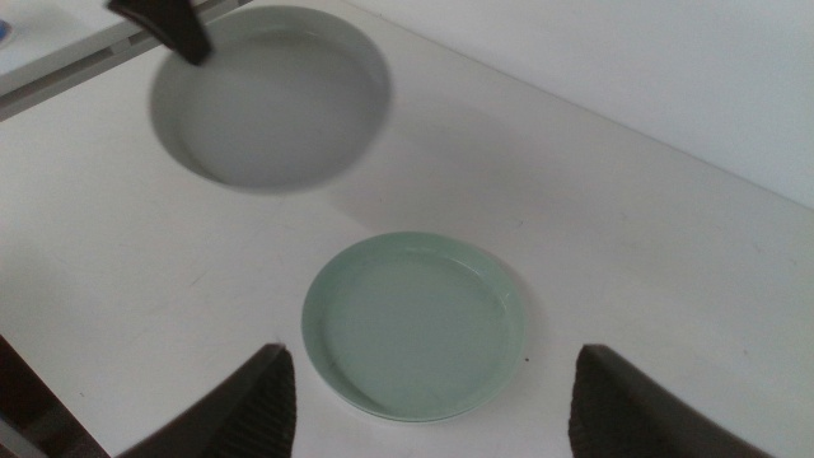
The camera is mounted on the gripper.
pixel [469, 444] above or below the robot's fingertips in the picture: below
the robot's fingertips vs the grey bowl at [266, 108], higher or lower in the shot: lower
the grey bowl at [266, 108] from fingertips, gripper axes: left by 11.6 centimetres / up by 0.8 centimetres / forward by 35.0 centimetres
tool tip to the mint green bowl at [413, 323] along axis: 33.1 centimetres
